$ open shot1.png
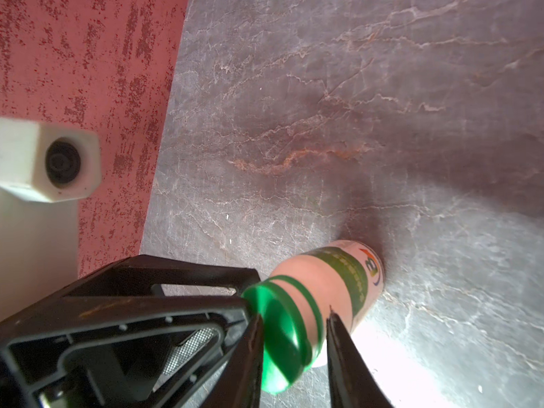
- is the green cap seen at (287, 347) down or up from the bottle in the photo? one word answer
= down
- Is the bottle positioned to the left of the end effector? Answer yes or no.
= No.
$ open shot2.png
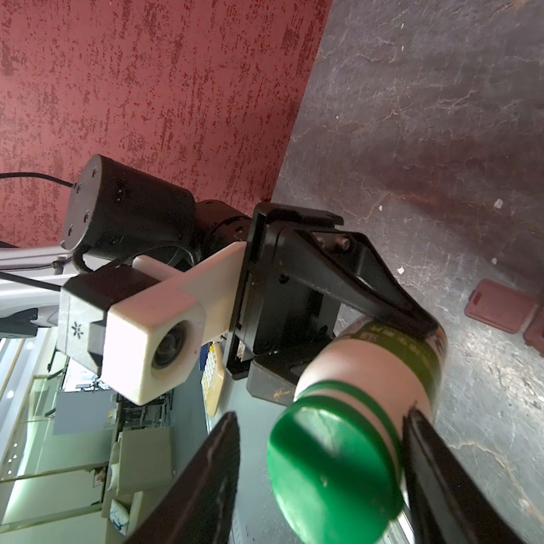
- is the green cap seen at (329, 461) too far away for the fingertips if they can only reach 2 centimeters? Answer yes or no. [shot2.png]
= No.
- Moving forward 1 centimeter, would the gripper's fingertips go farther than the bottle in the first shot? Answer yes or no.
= No.
